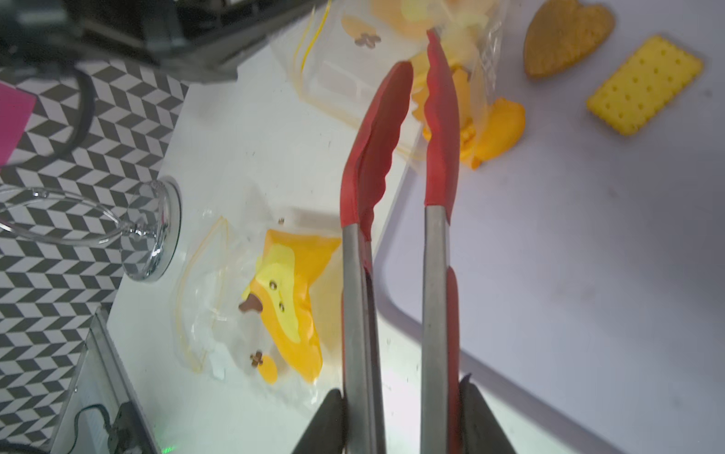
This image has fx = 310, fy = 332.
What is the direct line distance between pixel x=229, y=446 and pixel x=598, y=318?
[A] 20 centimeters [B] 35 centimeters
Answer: [B] 35 centimeters
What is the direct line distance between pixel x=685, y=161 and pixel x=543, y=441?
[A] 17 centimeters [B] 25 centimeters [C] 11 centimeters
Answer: [A] 17 centimeters
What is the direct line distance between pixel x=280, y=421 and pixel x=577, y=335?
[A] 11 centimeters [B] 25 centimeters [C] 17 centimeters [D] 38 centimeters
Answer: [B] 25 centimeters
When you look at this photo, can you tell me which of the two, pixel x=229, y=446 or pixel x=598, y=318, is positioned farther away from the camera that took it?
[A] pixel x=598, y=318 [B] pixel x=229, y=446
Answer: [B] pixel x=229, y=446
